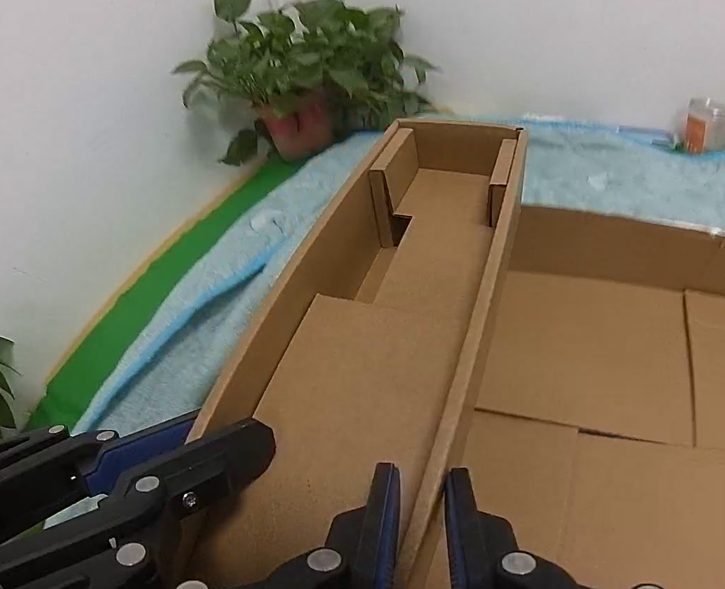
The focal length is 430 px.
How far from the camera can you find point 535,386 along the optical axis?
305mm

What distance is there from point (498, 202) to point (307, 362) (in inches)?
4.97

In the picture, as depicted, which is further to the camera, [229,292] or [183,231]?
[183,231]

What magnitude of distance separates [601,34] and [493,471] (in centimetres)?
77.2

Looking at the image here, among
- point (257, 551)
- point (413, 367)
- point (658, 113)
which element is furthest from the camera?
point (658, 113)

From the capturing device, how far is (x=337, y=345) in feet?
0.573

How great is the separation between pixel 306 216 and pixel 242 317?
180 millimetres

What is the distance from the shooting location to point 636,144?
607 mm

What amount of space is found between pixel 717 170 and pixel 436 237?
632 mm

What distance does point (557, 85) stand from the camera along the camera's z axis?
0.703 meters

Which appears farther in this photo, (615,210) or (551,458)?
(615,210)

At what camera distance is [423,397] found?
15.0 centimetres

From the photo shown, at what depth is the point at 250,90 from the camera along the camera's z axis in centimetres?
72.0

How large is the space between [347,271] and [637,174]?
0.547 m

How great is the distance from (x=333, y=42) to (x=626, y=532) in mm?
789

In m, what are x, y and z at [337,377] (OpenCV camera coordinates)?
(-0.010, 0.032, 0.164)

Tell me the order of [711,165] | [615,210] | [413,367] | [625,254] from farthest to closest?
[711,165] > [615,210] > [625,254] > [413,367]

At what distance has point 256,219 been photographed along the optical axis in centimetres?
56.8

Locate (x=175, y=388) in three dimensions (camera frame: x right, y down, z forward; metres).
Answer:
(-0.185, 0.085, 0.386)

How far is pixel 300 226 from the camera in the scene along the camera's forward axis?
21.11 inches

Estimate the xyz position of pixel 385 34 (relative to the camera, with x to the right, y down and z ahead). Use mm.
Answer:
(26, -499, 714)

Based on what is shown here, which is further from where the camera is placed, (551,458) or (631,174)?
(631,174)

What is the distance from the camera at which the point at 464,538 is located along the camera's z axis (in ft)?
0.258
